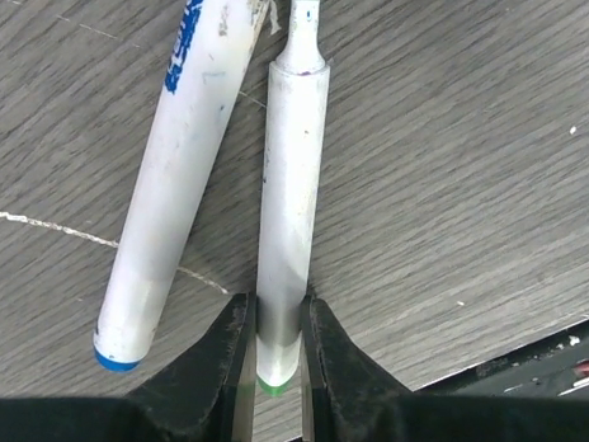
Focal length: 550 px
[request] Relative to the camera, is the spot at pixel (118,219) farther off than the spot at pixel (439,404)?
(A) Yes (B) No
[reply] A
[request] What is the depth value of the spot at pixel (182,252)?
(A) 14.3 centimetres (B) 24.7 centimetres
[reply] A
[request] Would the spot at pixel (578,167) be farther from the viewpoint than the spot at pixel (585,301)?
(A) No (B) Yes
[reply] A
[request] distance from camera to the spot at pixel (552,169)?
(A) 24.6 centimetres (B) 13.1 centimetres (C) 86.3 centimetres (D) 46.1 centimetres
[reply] B
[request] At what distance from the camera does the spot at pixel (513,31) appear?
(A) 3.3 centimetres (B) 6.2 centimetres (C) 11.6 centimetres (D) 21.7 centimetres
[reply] C
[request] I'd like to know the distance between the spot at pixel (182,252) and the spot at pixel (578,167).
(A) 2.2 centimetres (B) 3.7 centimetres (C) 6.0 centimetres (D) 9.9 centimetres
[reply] D
